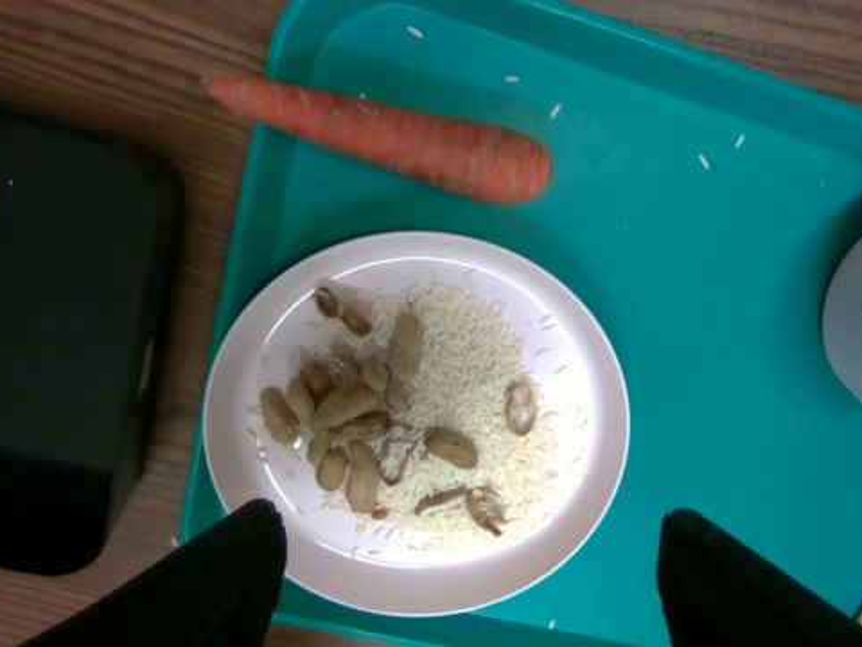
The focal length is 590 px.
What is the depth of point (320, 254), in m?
0.234
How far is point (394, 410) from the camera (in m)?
0.255
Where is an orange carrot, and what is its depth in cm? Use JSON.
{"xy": [474, 159], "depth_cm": 21.7}
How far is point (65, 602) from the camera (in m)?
0.294
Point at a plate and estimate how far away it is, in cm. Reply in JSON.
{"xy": [367, 565], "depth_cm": 28.9}
